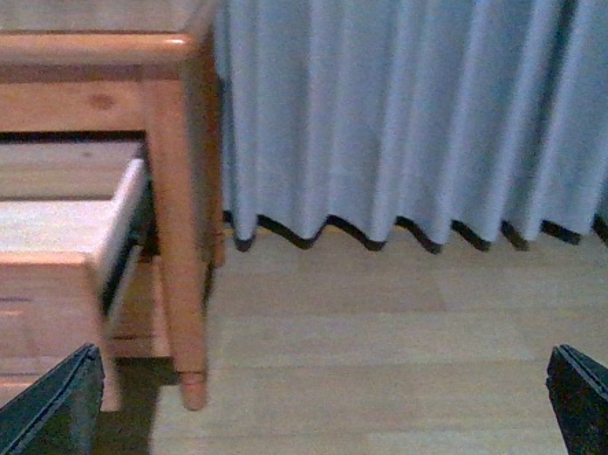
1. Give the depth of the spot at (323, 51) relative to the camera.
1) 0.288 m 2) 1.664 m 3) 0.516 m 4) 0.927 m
4) 0.927 m
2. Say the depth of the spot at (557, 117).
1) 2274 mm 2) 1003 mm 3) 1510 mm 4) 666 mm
2) 1003 mm
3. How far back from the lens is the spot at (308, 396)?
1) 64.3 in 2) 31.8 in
2) 31.8 in
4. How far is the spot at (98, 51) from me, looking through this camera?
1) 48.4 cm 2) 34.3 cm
1) 48.4 cm
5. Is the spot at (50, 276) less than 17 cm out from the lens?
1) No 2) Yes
1) No
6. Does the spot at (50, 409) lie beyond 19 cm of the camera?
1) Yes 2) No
2) No
